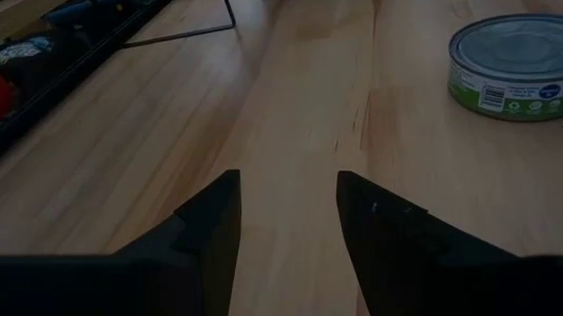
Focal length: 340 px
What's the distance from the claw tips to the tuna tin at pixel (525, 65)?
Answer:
18.3 cm.
